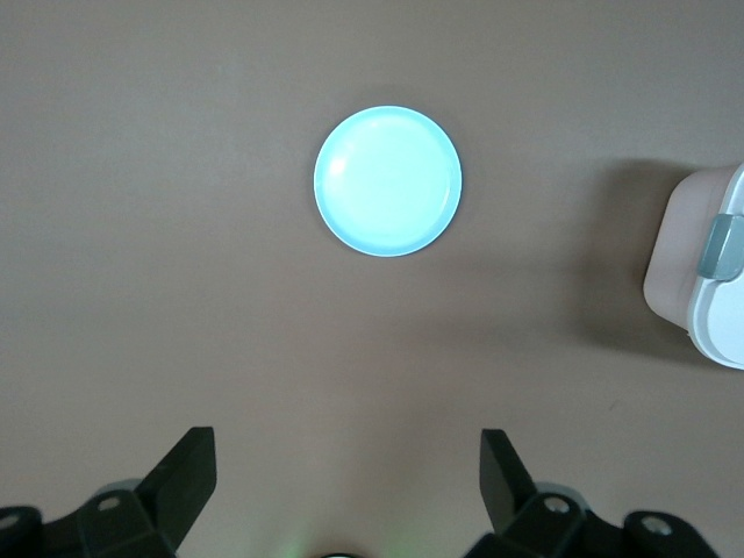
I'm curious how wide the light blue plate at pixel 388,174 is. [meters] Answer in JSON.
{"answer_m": 0.185}
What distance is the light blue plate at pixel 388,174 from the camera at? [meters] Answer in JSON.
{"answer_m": 0.578}
